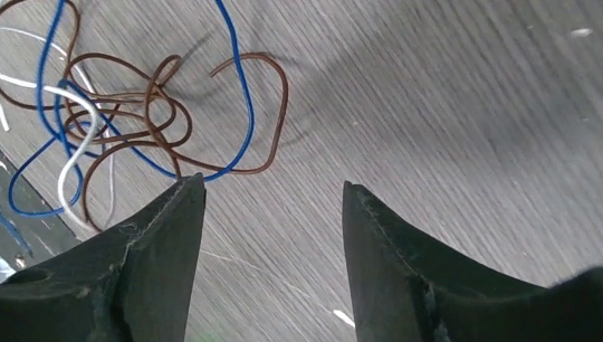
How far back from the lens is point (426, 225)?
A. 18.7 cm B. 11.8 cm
A.
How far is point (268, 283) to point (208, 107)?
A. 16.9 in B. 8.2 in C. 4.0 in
C.
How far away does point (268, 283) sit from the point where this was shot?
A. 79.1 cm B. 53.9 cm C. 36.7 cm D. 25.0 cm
D.
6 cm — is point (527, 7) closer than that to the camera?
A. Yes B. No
B.
